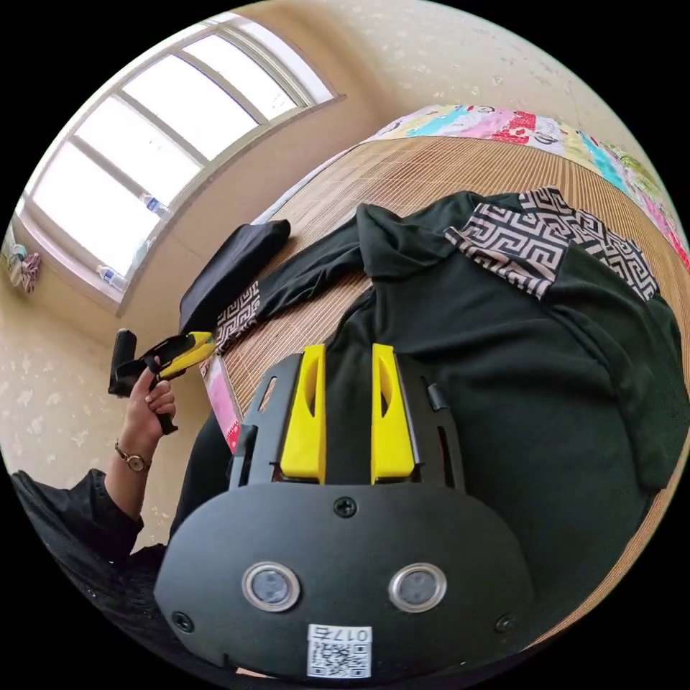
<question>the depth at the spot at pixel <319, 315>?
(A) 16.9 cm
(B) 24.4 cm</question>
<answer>A</answer>
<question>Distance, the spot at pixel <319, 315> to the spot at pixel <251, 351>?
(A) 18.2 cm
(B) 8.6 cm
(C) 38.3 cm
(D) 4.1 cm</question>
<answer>B</answer>
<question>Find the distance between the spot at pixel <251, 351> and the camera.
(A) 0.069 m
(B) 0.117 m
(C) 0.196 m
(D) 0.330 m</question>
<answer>C</answer>
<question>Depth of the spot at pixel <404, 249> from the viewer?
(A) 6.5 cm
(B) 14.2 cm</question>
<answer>B</answer>
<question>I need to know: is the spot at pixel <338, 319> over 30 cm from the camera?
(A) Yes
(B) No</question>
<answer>B</answer>
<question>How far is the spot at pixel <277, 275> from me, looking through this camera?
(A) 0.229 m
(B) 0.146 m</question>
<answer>A</answer>
